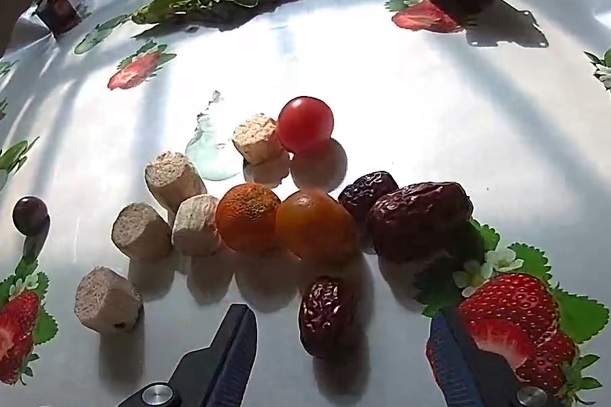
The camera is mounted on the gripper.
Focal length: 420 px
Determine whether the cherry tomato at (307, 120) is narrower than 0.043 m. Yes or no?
yes
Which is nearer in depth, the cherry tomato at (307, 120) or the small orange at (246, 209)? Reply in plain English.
The small orange is the nearer one.
